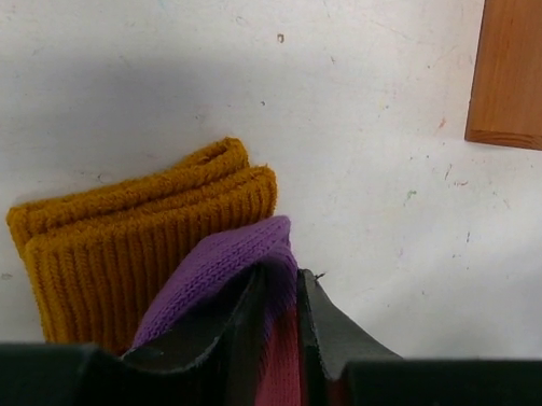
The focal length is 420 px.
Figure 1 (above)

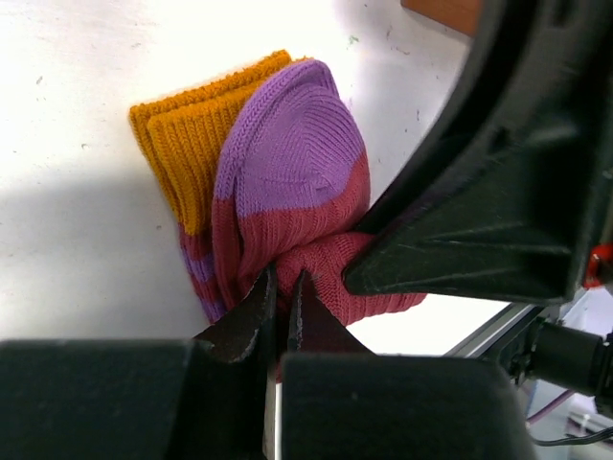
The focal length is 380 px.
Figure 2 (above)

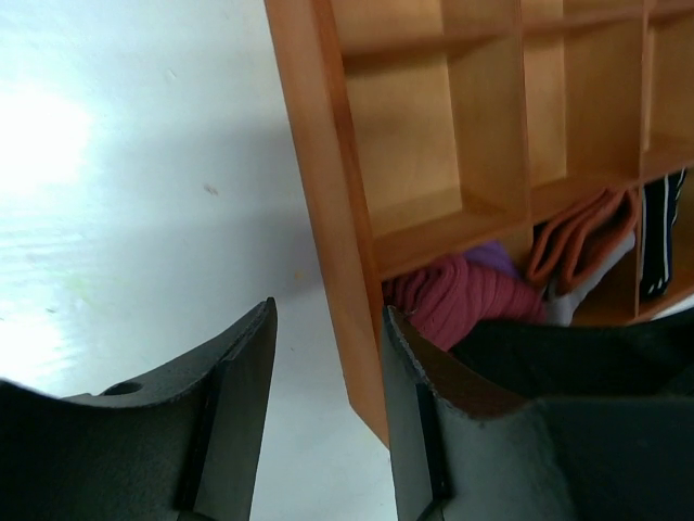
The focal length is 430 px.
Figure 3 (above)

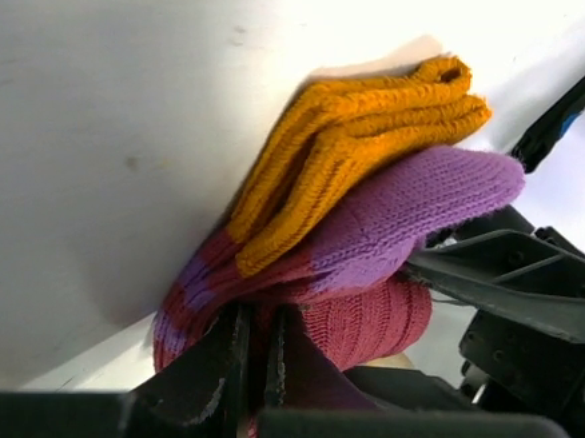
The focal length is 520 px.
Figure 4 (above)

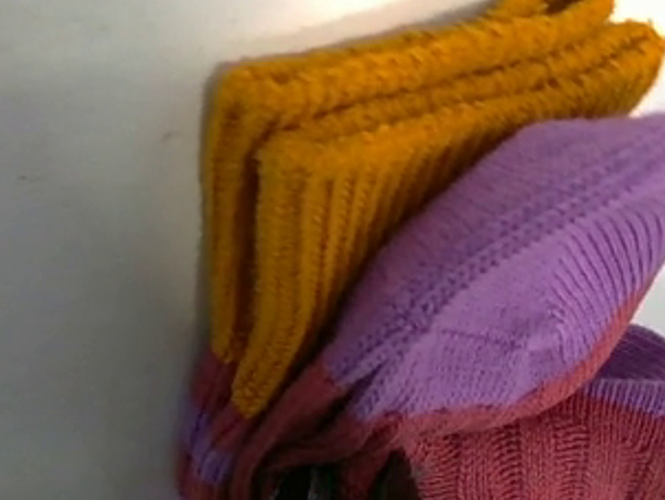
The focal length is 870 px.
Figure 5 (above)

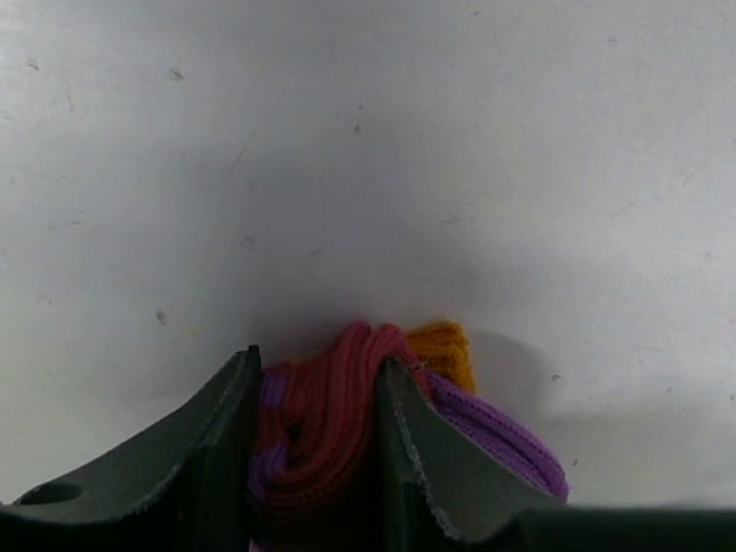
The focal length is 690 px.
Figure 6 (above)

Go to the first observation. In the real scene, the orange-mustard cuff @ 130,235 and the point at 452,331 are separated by 22.7 cm, point to point.
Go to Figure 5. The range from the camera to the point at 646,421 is 15.6 cm.
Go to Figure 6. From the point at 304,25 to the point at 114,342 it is 7.5 cm.
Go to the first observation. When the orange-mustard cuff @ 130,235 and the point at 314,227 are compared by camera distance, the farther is the point at 314,227.
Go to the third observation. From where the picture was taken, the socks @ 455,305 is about 18.4 cm away.
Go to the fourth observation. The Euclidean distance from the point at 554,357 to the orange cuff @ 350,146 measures 14.8 cm.
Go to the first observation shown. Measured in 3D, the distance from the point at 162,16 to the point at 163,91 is 2.1 cm.
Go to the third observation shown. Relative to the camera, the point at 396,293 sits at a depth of 18.5 cm.
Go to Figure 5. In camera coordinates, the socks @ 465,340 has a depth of 11.6 cm.
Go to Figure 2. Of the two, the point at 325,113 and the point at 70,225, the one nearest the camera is the point at 70,225.
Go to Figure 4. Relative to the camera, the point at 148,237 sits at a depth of 10.0 cm.
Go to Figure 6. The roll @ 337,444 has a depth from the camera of 13.3 cm.
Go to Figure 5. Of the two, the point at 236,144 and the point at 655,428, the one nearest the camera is the point at 236,144.
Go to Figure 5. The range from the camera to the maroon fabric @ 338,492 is 11.9 cm.
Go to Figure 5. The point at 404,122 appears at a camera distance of 11.2 cm.
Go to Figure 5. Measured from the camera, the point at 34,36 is 8.5 cm away.
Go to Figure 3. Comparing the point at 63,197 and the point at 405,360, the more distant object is the point at 63,197.
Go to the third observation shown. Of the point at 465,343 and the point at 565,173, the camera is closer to the point at 465,343.
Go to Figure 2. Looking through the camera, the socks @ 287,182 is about 13.5 cm away.
